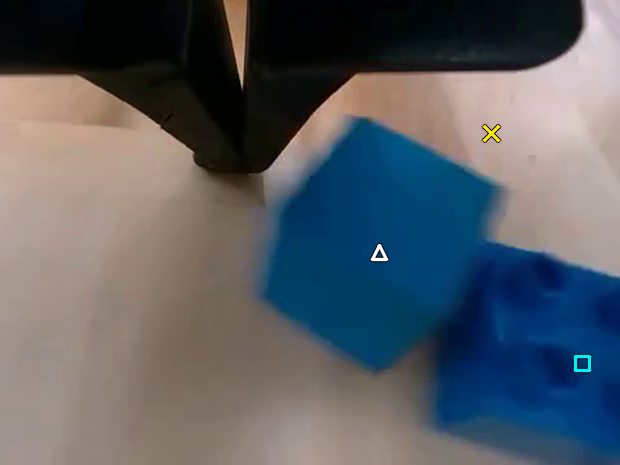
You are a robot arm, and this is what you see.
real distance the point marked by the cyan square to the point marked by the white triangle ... 35 mm
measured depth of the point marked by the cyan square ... 66 mm
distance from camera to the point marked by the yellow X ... 127 mm
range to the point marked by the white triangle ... 66 mm
